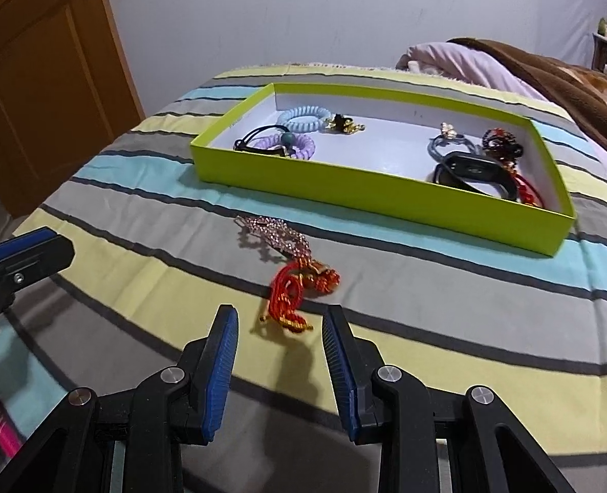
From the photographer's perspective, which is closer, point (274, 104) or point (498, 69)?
point (274, 104)

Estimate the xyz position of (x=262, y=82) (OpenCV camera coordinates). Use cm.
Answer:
(-5.6, -24.0, 41.5)

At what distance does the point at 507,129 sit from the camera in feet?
0.805

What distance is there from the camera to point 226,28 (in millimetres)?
1027

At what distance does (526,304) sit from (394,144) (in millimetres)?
174

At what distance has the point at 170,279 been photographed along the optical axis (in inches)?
7.00

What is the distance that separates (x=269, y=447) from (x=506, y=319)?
5.22 inches

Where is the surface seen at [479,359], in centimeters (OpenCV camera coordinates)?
(8.6, 5.5, 12.9)

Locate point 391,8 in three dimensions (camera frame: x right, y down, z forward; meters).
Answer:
(0.400, -1.001, 1.022)

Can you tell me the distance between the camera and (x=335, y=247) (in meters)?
0.186

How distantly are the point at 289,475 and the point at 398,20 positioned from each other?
149.7 cm

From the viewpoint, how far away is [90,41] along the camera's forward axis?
0.675 m

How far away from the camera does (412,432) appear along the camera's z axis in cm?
5.9

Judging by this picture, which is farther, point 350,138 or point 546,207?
point 350,138

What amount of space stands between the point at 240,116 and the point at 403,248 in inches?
7.75

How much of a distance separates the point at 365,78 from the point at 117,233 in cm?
37.3

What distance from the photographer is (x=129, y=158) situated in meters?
0.294

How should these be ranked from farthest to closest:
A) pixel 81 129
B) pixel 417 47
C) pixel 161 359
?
pixel 81 129 > pixel 417 47 > pixel 161 359

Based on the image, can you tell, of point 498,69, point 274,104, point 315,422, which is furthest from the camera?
point 498,69

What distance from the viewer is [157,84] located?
3.779 feet

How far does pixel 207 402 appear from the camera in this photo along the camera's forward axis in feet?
0.234

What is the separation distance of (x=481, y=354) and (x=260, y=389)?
0.350ft
